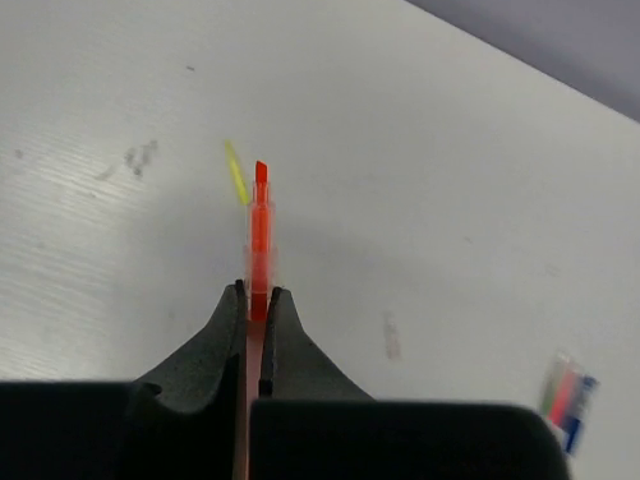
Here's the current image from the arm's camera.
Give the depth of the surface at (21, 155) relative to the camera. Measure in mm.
about 292 millimeters
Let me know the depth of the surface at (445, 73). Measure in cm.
about 38.1 centimeters
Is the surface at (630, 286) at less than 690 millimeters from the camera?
yes
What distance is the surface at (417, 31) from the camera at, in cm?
about 37.3 centimeters
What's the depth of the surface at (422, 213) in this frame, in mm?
about 380 millimeters
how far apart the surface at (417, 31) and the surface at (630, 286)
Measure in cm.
about 28.5 centimeters
